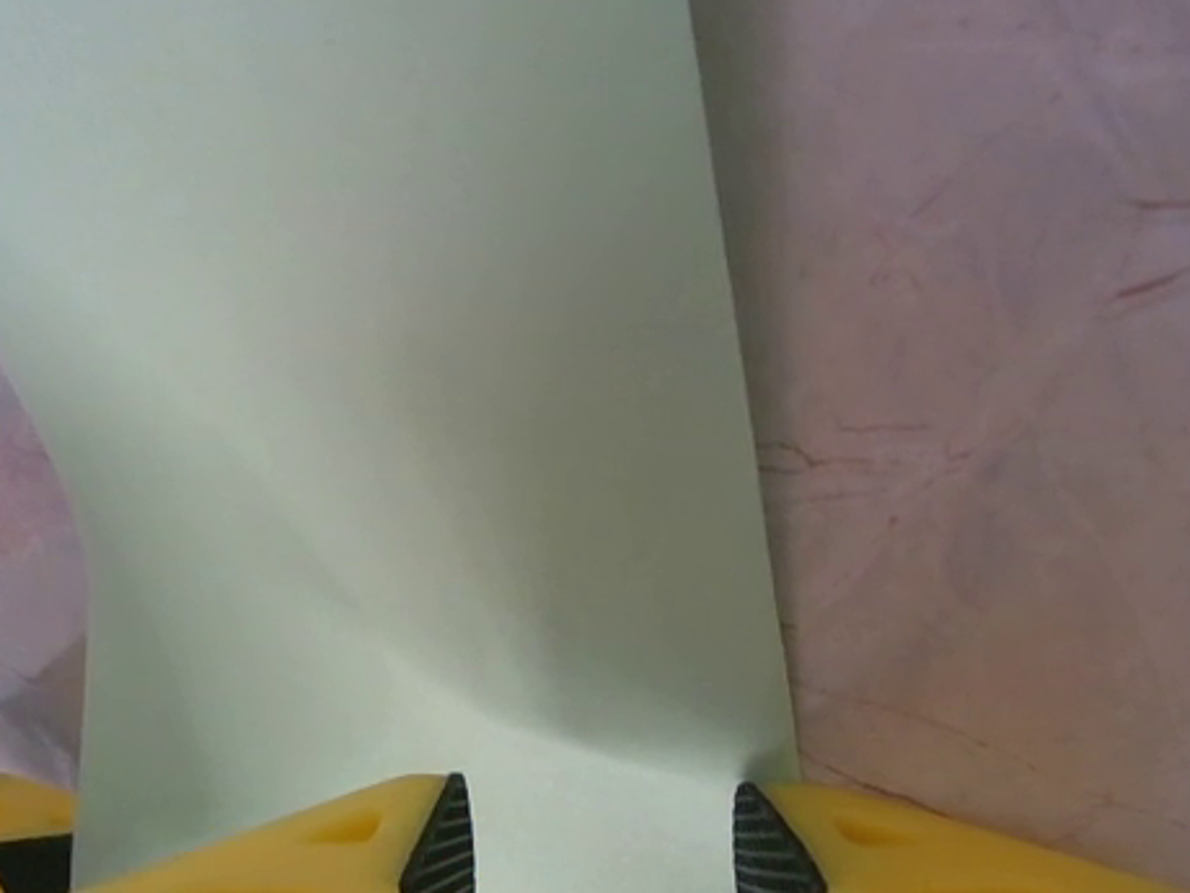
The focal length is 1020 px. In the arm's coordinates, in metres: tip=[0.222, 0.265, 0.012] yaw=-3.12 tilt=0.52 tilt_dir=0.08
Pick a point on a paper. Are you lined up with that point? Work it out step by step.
Paper: pixel (350, 208)
Going straight down, the gripper lands at: (637, 788)
Error right in the image ≈ -0.025 m
Error up in the image ≈ 0.054 m
Image right, in the arm's axes = (cos(yaw), sin(yaw)) = (cos(-3.12), sin(-3.12)) = (-1.000, -0.022)
Image up, in the arm's axes = (-sin(yaw), cos(yaw)) = (0.022, -1.000)
Move = error right * image right + error up * image up = -0.025 * (-1.000, -0.022) + 0.054 * (0.022, -1.000) = (0.026, -0.053) m
Goal = tip + move = (0.222, 0.265) + (0.026, -0.053) = (0.248, 0.212) m
Length of the move = sqrt(0.026^2 + (-0.053)^2) = 0.059 m
Lined up (within 0.02 m)? 0.059 >= 0.02, so no
